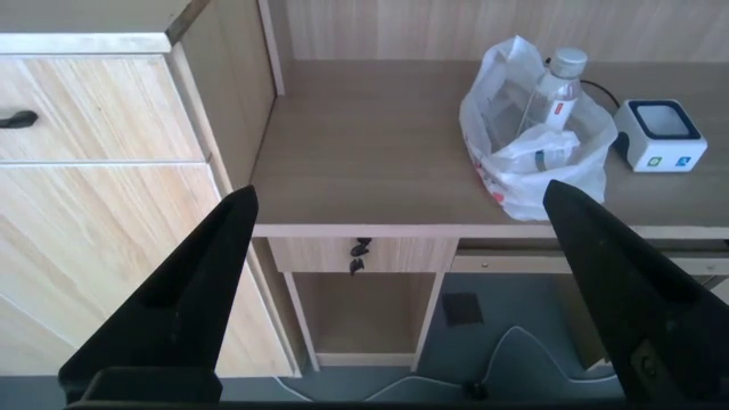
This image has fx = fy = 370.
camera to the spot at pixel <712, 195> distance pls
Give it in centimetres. roughly 52.9 cm
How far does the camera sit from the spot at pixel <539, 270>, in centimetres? roughly 58.7 cm
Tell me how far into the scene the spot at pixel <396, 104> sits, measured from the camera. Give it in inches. roughly 25.6 in
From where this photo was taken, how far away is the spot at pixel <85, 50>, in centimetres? roughly 31.4 cm
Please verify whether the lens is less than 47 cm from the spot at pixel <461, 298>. no
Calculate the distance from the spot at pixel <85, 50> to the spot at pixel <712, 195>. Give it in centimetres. roughly 76.7 cm
